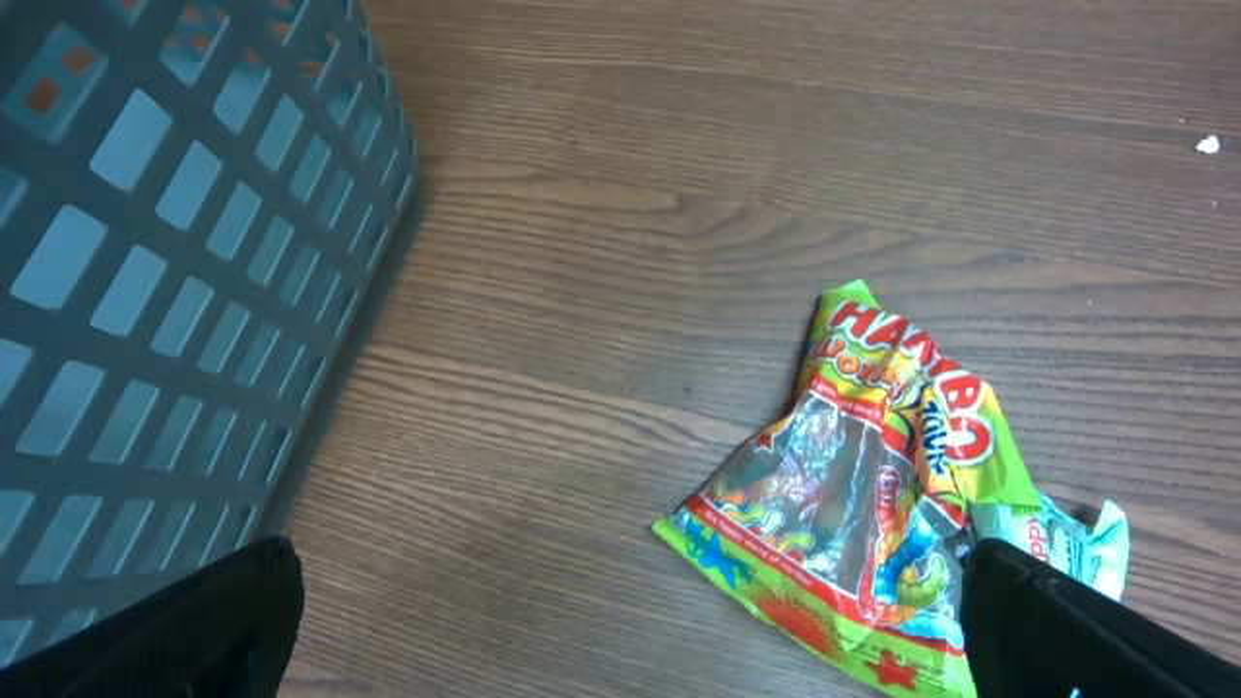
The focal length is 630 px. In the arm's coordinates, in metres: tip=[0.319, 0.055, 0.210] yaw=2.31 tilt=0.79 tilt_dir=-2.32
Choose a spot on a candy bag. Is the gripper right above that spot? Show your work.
Candy bag: pixel (821, 526)
Going straight down, the gripper lands at: (656, 572)
Offset right in the picture ≈ 0.071 m
Offset up in the picture ≈ 0.019 m
Picture right, in the arm's axes = (cos(yaw), sin(yaw)) = (cos(2.31), sin(2.31)) = (-0.674, 0.739)
Picture up, in the arm's axes = (-sin(yaw), cos(yaw)) = (-0.739, -0.674)
Move = offset right × picture right + offset up × picture up = 0.071 × (-0.674, 0.739) + 0.019 × (-0.739, -0.674) = (-0.062, 0.040) m
Target = tip + move = (0.319, 0.055) + (-0.062, 0.040) = (0.257, 0.095) m
Distance to move = √((-0.062)² + 0.040²) = 0.074 m
Lined up (within 0.02 m)? 0.074 ≥ 0.02, so no
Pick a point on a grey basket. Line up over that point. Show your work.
Grey basket: pixel (208, 152)
Going straight down, the gripper lands at: (656, 572)
Offset right in the picture ≈ -0.135 m
Offset up in the picture ≈ 0.123 m
Picture right, in the arm's axes = (cos(yaw), sin(yaw)) = (cos(2.31), sin(2.31)) = (-0.674, 0.739)
Picture up, in the arm's axes = (-sin(yaw), cos(yaw)) = (-0.739, -0.674)
Move = offset right × picture right + offset up × picture up = -0.135 × (-0.674, 0.739) + 0.123 × (-0.739, -0.674) = (0.000, -0.183) m
Target = tip + move = (0.319, 0.055) + (0.000, -0.183) = (0.319, -0.128) m
Distance to move = √(0.000² + (-0.183)²) = 0.183 m
Lined up before moving (within 0.02 m)? 0.183 ≥ 0.02, so no
